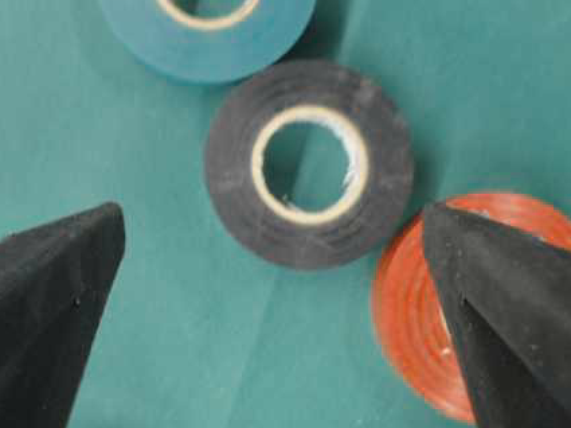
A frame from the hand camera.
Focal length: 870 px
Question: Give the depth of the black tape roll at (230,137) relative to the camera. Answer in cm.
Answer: 26.4 cm.

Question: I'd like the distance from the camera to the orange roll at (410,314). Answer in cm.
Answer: 26.9 cm.

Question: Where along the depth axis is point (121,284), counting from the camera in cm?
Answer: 27.9 cm.

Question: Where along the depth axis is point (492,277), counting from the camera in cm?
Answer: 11.6 cm.

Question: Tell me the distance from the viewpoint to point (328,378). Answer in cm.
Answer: 28.6 cm.

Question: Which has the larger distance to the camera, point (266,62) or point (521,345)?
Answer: Point (266,62).

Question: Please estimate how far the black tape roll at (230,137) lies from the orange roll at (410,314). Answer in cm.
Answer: 7.7 cm.

